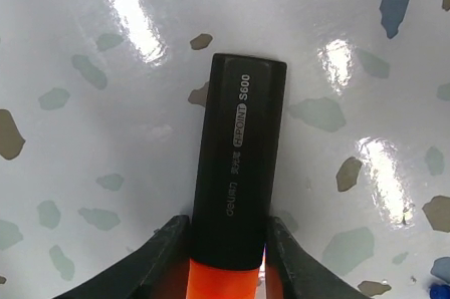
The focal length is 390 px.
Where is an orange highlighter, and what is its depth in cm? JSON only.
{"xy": [243, 115], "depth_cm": 12.7}
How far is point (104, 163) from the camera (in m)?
0.143
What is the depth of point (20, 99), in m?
0.136
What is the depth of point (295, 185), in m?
0.146
